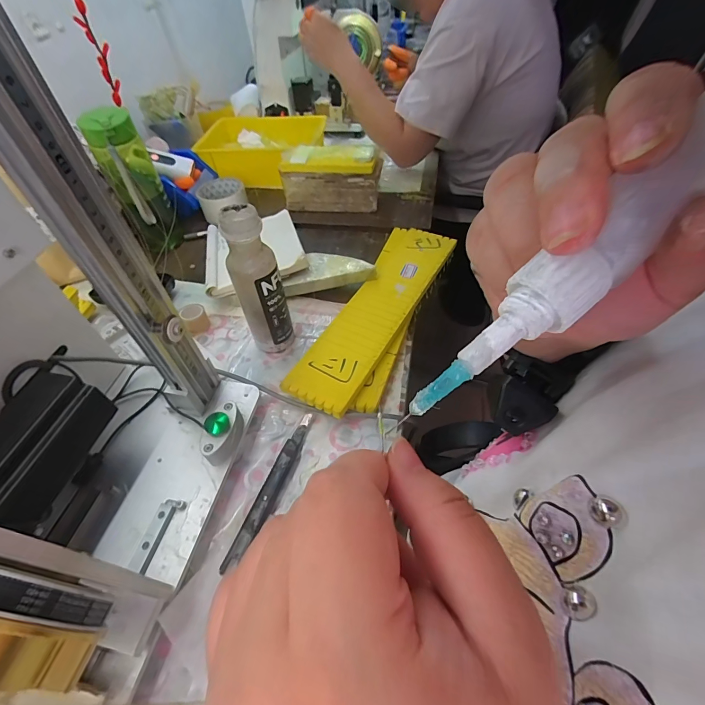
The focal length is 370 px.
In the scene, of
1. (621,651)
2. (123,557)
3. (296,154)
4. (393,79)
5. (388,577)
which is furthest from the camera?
(393,79)

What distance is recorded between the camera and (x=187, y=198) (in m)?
0.635

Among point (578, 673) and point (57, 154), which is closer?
point (578, 673)

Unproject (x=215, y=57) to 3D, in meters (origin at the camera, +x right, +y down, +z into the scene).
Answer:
(-0.352, -0.761, 0.942)

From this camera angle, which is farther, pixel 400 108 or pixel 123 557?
pixel 400 108

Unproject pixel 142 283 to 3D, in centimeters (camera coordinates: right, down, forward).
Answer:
(-16.2, -5.3, 28.2)

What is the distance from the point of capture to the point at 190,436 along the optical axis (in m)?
0.373

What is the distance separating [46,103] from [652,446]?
34.9 centimetres

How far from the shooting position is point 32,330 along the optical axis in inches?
13.41

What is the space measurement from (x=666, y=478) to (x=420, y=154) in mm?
806

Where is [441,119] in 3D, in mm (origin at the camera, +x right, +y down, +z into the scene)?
(167, -439, 690)

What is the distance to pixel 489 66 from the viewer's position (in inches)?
24.44

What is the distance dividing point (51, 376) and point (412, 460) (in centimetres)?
33.0

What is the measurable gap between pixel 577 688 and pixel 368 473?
13.8cm

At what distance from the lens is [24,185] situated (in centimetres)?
20.5

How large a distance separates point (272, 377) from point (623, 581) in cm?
35.9

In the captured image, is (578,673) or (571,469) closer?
(578,673)

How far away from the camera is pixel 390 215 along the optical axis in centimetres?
65.7

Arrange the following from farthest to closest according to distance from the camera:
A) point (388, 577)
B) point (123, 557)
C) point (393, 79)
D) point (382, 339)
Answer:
point (393, 79), point (382, 339), point (123, 557), point (388, 577)

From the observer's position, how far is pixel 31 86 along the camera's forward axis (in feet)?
0.624

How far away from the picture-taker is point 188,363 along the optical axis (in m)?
0.353

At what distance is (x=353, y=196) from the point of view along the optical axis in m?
0.627
